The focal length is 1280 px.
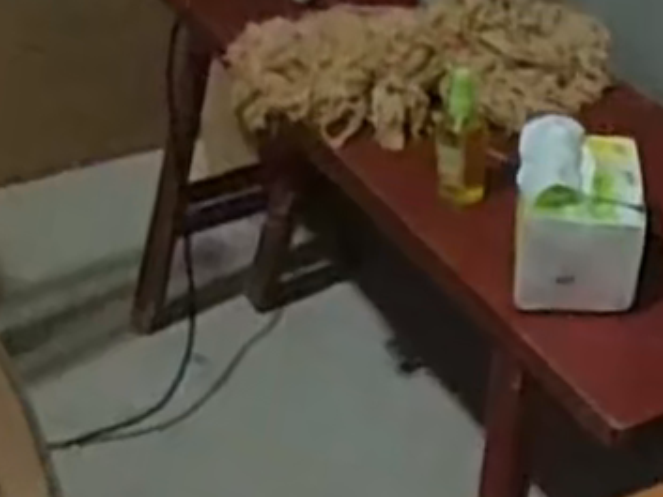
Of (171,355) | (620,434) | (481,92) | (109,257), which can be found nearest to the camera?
(620,434)

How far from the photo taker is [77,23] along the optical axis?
2075 mm

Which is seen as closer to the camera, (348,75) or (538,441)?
(538,441)

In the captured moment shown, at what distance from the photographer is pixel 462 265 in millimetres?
1047

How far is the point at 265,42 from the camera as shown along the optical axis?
4.179ft

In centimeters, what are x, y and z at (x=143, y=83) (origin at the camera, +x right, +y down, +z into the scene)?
(-30.7, -27.3, 216.3)

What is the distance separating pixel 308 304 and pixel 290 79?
1.871 feet

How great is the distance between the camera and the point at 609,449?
35.14 inches

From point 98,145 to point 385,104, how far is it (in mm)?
1055

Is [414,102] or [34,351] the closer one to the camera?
[414,102]

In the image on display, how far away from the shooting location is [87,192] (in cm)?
199.9

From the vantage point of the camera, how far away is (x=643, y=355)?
3.046ft

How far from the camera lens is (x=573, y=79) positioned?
4.058ft

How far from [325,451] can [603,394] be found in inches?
25.92

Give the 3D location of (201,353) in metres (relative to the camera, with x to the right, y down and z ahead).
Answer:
(-0.160, 0.132, 1.647)

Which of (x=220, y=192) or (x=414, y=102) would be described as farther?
(x=220, y=192)

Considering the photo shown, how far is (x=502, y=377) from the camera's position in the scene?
995 mm

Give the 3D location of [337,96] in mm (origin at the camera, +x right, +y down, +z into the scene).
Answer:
(6, -144, 1219)

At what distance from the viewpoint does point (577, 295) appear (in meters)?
0.944

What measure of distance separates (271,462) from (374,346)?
22.3 cm

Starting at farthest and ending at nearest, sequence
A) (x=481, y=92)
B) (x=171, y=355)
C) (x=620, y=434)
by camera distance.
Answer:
(x=171, y=355)
(x=481, y=92)
(x=620, y=434)

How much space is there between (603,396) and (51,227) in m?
1.204

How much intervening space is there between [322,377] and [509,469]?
626 mm
